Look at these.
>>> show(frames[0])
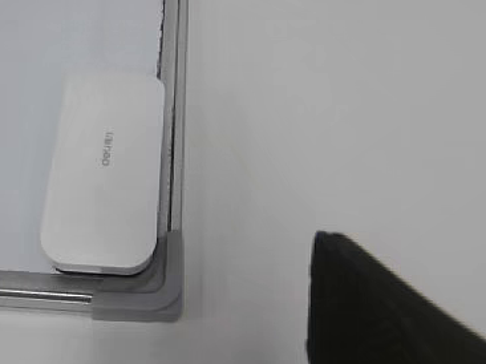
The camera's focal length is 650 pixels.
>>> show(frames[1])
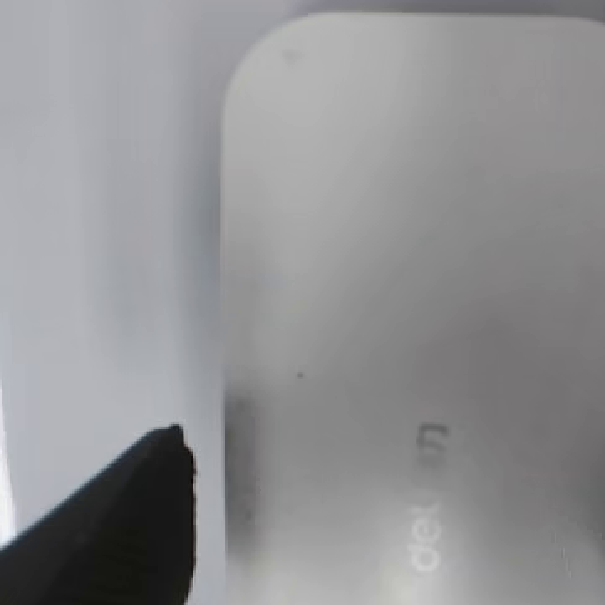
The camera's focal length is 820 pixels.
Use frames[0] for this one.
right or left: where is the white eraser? left
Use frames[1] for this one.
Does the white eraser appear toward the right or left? right
